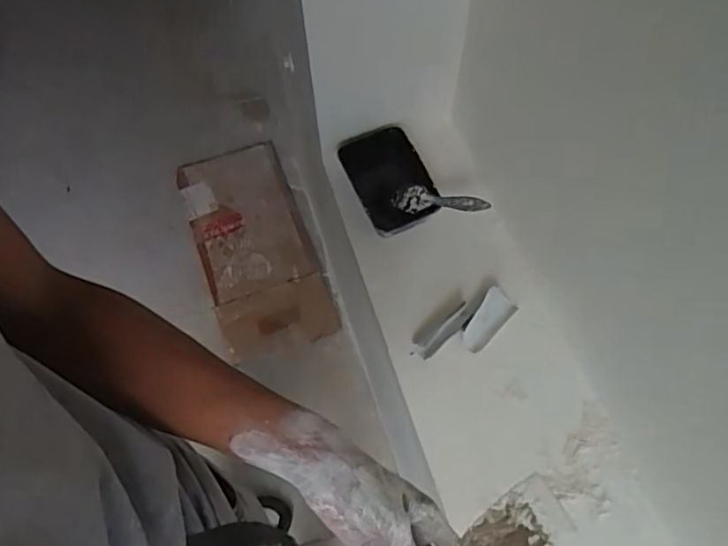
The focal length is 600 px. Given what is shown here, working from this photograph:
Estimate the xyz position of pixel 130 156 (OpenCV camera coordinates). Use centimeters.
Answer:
(-69.2, -34.4, 174.8)

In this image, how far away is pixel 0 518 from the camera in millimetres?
235

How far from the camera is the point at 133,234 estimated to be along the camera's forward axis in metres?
1.670

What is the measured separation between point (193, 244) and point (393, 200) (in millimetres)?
866

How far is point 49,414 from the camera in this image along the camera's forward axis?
300 millimetres

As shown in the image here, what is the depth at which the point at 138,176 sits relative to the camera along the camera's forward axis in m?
1.731

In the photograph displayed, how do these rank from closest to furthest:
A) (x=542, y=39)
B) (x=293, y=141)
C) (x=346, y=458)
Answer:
1. (x=346, y=458)
2. (x=542, y=39)
3. (x=293, y=141)

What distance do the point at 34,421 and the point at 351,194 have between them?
717mm

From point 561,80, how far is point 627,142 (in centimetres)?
14.6

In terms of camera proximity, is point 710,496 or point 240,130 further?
point 240,130

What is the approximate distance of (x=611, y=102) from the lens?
0.882 metres

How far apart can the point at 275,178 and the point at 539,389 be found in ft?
3.521

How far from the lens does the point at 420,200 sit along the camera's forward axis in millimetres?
946

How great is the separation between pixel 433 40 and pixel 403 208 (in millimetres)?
256

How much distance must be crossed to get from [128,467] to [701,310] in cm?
81.1

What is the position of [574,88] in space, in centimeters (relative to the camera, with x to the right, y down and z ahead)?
(31.0, -27.1, 88.4)

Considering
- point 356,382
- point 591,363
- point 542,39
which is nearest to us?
point 542,39

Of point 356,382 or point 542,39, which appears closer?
point 542,39

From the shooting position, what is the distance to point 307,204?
170.8 cm

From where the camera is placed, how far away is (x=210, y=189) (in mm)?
1695

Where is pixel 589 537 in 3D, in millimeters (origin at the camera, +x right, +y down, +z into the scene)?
(301, 354, 802)

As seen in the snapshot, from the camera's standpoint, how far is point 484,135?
1016mm

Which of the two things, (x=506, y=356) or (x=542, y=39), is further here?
(x=506, y=356)
